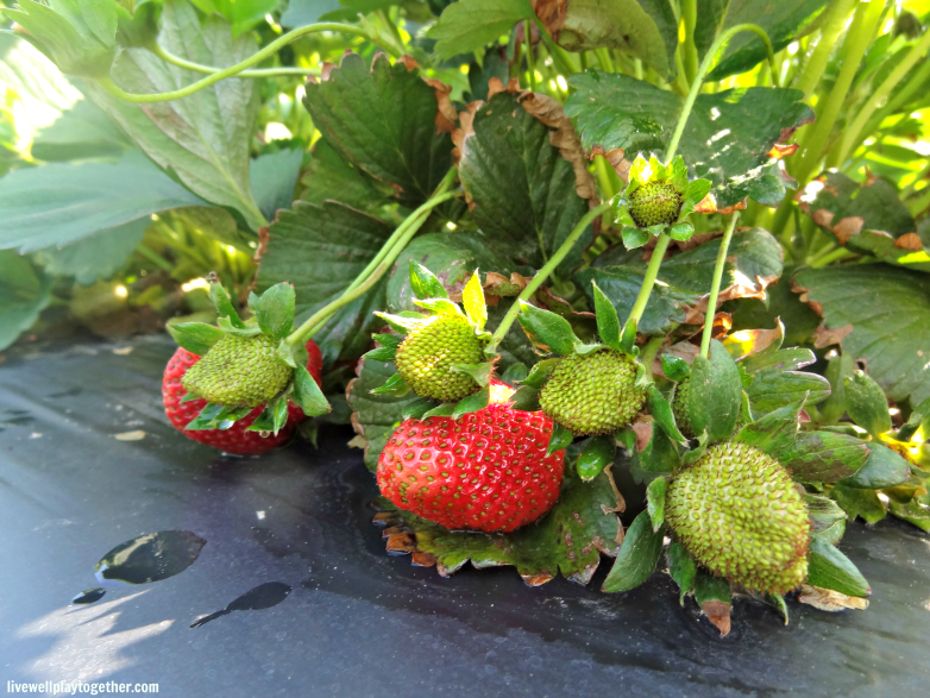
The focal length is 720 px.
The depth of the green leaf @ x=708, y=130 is 6.6 inches.
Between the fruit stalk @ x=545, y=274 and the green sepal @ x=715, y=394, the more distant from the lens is the fruit stalk.
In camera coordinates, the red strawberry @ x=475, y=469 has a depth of 5.7 inches.
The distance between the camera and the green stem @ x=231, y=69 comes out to 7.0 inches.
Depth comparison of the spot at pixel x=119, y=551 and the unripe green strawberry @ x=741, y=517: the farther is the spot at pixel x=119, y=551.
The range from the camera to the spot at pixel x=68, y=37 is 6.0 inches.
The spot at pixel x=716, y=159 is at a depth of 6.3 inches.
